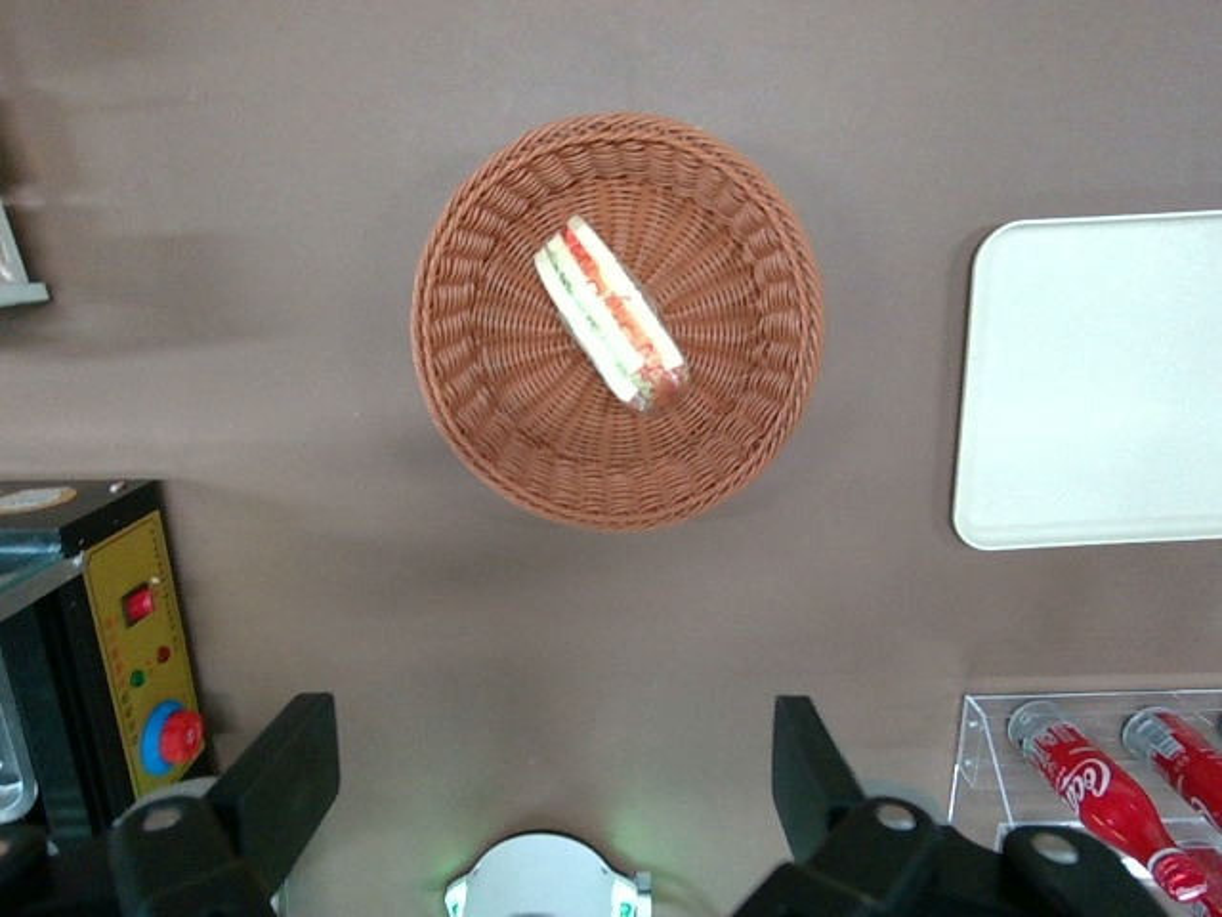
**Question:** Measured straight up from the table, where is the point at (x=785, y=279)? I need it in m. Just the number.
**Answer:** 0.043

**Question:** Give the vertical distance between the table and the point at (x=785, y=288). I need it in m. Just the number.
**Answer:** 0.042

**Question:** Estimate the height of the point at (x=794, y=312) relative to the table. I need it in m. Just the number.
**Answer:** 0.047

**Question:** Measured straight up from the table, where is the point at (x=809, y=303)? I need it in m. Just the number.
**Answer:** 0.056

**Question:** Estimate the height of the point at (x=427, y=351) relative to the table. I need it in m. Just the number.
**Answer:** 0.055

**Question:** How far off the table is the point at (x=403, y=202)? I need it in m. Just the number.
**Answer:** 0.000

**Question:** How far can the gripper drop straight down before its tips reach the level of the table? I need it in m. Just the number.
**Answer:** 0.444

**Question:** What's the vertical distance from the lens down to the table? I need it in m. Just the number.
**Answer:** 0.586

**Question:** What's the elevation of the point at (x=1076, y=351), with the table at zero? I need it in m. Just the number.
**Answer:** 0.000

